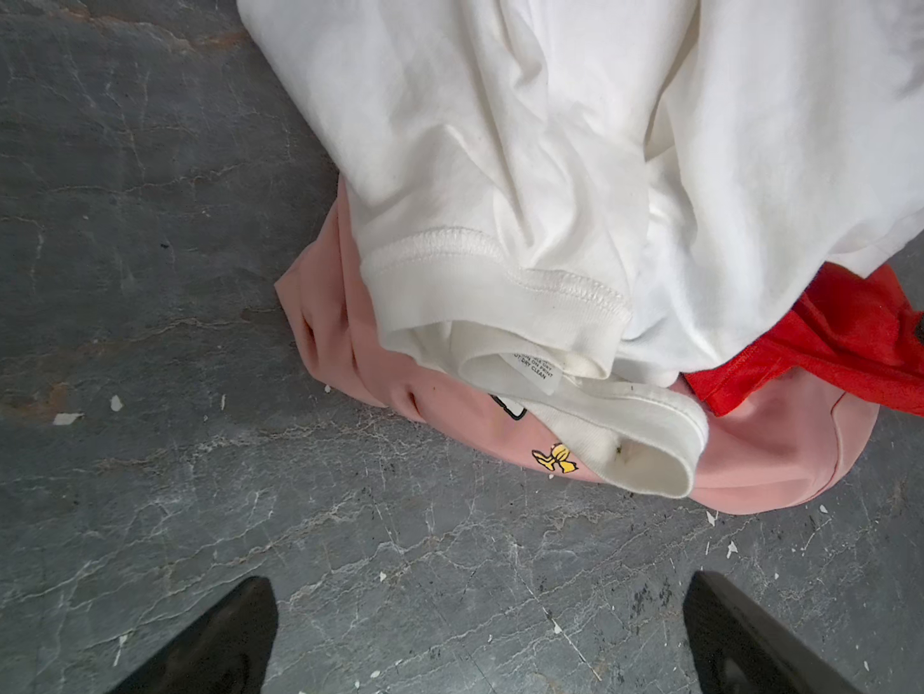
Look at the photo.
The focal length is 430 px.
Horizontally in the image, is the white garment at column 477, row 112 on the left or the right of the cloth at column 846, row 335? left
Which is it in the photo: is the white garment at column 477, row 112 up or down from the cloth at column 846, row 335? up
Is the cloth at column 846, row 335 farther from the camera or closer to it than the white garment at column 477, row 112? farther
